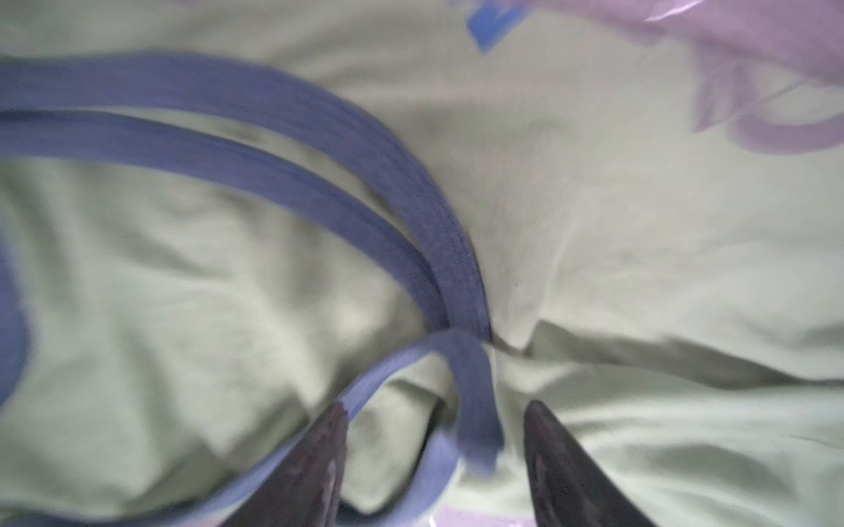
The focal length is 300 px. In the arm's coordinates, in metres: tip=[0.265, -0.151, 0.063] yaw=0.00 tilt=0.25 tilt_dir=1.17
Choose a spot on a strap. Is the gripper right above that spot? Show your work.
Strap: pixel (247, 92)
Spot straight below the gripper: (413, 341)
Error right in the picture ~ -0.062 m
Error up in the picture ~ 0.102 m
Picture right, in the arm's axes = (cos(yaw), sin(yaw)) = (cos(0.00), sin(0.00)) = (1.000, 0.000)
Picture up, in the arm's axes = (-sin(yaw), cos(yaw)) = (0.000, 1.000)
Move = error right * picture right + error up * picture up = -0.062 * (1.000, 0.000) + 0.102 * (0.000, 1.000) = (-0.062, 0.102) m
Goal = tip + move = (0.265, -0.151) + (-0.062, 0.102) = (0.203, -0.049) m
Distance to move = sqrt((-0.062)**2 + 0.102**2) = 0.119 m
Lined up (within 0.02 m)? 0.119 >= 0.02, so no
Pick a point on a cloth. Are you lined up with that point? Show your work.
Cloth: pixel (657, 242)
Spot straight below the gripper: (413, 341)
Error right in the picture ~ 0.112 m
Error up in the picture ~ 0.045 m
Picture right, in the arm's axes = (cos(yaw), sin(yaw)) = (cos(0.00), sin(0.00)) = (1.000, 0.000)
Picture up, in the arm's axes = (-sin(yaw), cos(yaw)) = (0.000, 1.000)
Move = error right * picture right + error up * picture up = 0.112 * (1.000, 0.000) + 0.045 * (0.000, 1.000) = (0.112, 0.045) m
Goal = tip + move = (0.265, -0.151) + (0.112, 0.045) = (0.377, -0.106) m
Distance to move = sqrt(0.112**2 + 0.045**2) = 0.121 m
Lined up (within 0.02 m)? 0.121 >= 0.02, so no
